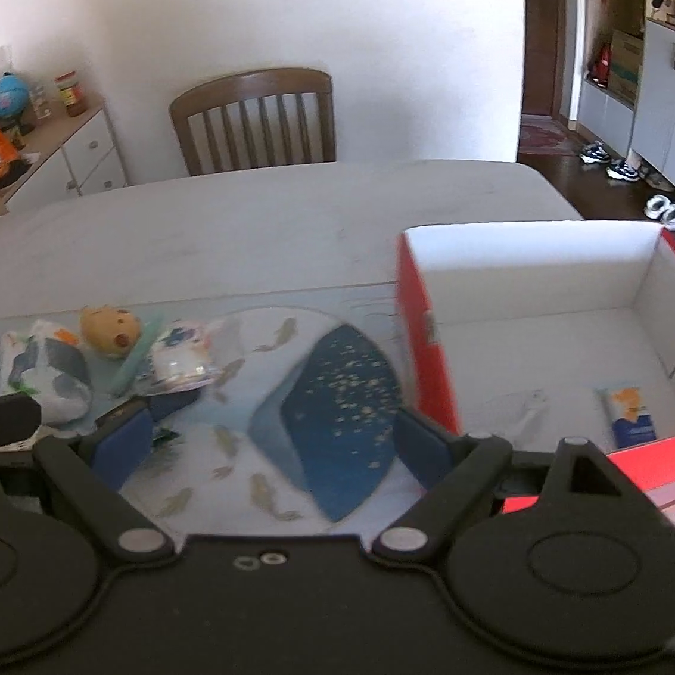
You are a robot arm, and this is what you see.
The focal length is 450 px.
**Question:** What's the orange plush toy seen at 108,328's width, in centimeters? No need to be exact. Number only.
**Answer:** 5

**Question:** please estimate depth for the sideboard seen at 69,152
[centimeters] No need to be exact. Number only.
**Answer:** 103

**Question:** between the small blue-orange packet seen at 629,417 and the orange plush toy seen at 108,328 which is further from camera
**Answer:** orange plush toy

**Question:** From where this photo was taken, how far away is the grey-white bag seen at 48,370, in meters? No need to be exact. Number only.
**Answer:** 0.37

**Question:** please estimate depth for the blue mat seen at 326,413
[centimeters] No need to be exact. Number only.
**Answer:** 36

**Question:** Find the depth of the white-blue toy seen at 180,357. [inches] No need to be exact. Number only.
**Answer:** 14

